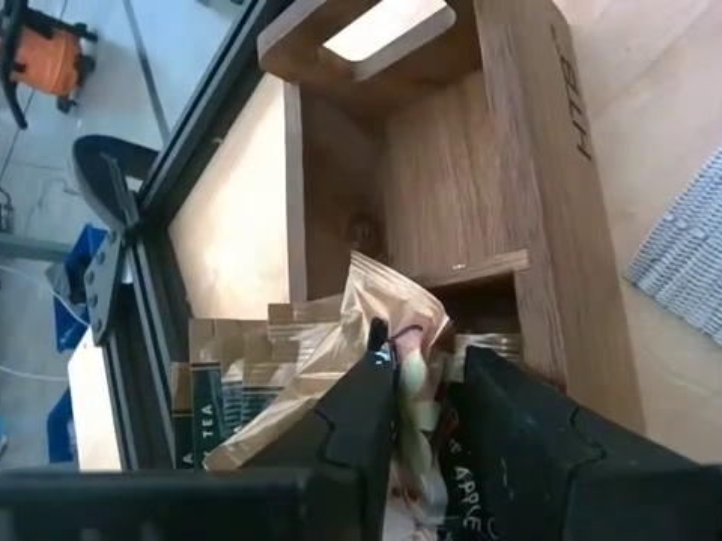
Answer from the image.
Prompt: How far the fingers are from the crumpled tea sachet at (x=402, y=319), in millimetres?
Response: 12 mm.

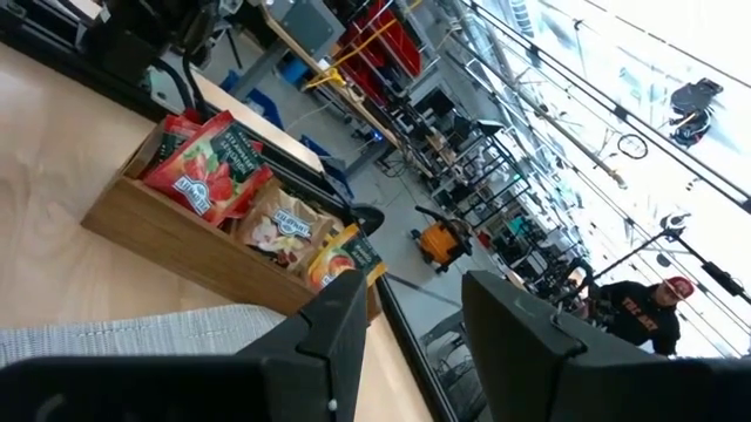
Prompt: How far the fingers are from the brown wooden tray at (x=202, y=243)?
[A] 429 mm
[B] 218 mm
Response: B

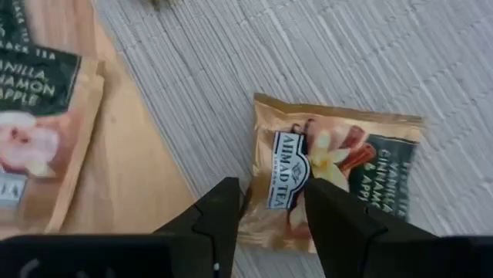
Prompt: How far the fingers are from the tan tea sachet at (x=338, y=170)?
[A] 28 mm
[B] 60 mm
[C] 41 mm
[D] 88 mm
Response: A

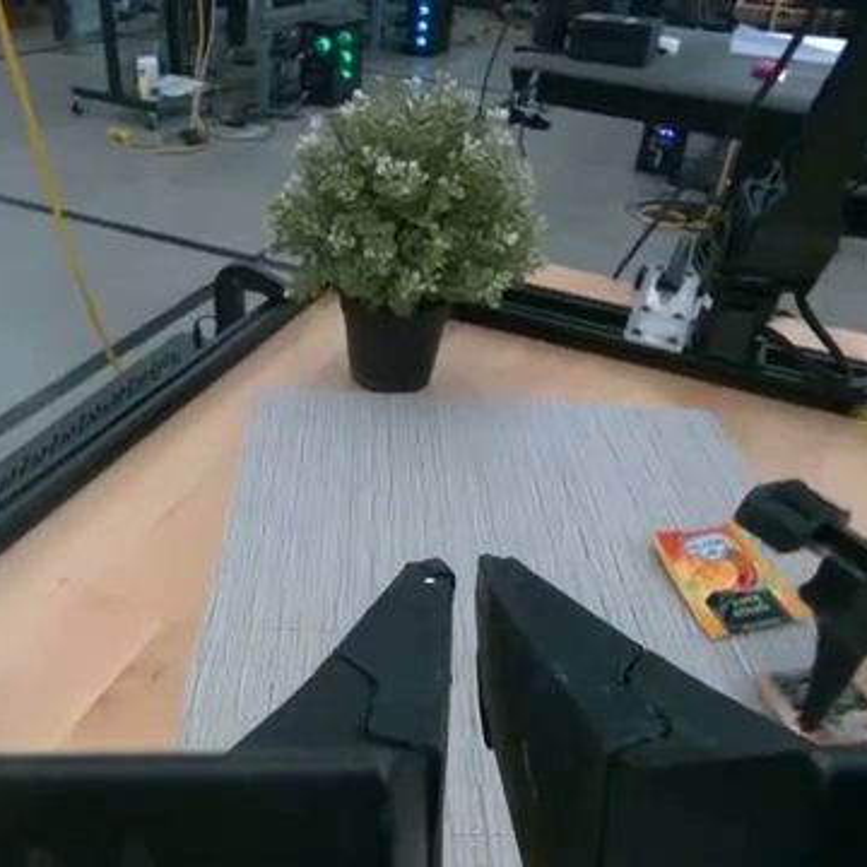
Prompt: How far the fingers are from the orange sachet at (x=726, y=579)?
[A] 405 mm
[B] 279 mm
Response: A

